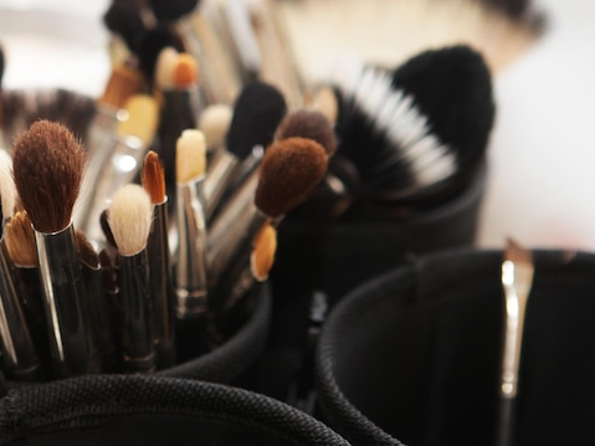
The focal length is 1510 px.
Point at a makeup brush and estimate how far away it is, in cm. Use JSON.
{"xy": [55, 237], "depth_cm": 40.3}
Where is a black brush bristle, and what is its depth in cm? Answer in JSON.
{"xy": [452, 97], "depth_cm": 47.0}
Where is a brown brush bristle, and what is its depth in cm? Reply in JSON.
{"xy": [49, 174], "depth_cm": 38.7}
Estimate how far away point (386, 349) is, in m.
0.458
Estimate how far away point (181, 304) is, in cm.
45.2
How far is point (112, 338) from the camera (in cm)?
44.0
